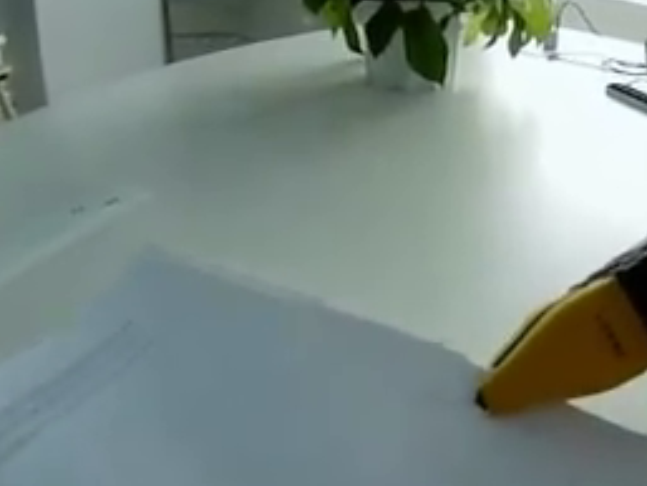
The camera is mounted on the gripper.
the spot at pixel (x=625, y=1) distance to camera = 174 centimetres
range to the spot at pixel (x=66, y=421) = 22 centimetres
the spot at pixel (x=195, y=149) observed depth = 54 centimetres
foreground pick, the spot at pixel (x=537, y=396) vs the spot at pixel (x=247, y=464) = the spot at pixel (x=537, y=396)
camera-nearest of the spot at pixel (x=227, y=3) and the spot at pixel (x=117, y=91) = the spot at pixel (x=117, y=91)
